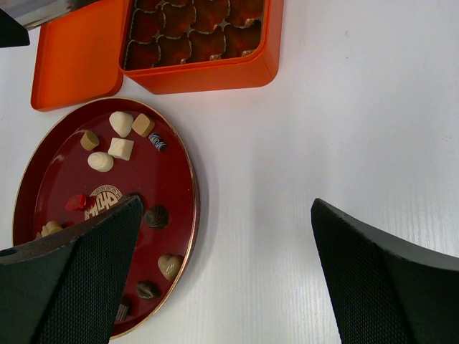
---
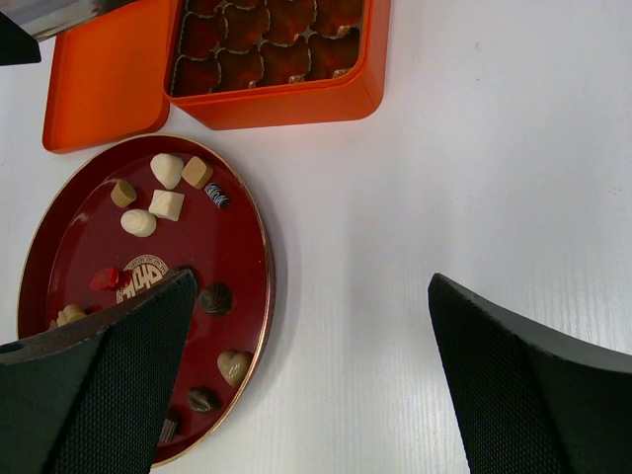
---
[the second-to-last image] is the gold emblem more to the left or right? left
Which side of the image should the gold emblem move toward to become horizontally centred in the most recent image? right
